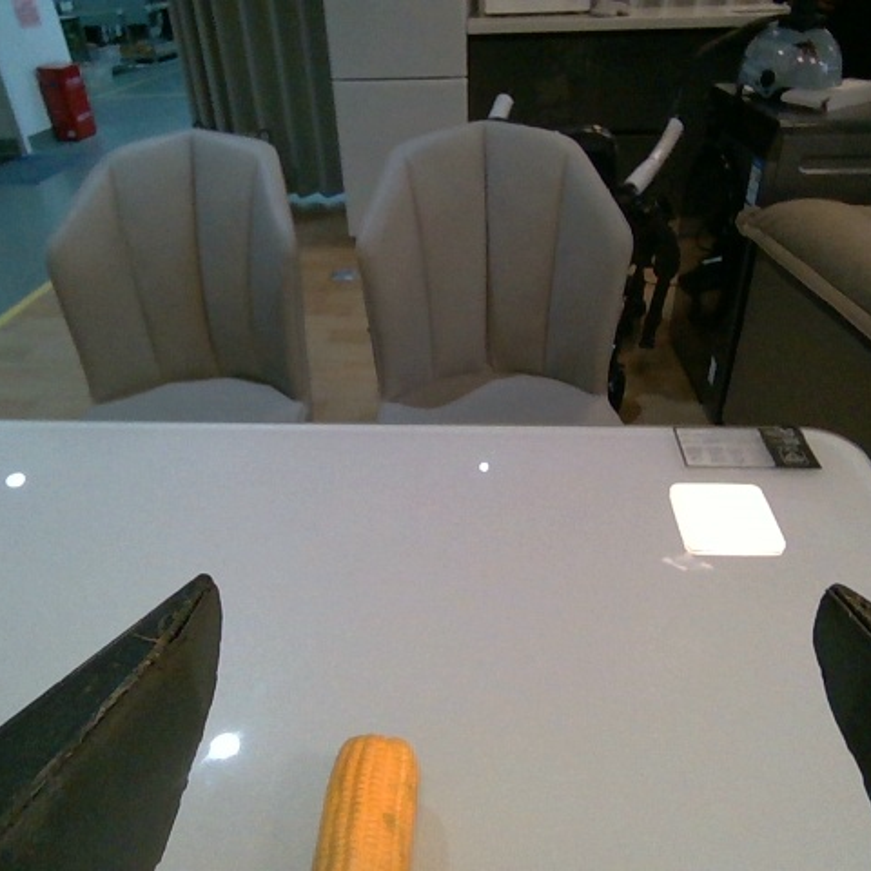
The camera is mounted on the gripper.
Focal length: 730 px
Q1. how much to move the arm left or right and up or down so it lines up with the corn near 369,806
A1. 5 cm left; 27 cm down

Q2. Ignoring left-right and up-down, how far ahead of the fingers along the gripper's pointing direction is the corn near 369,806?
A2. 15 cm

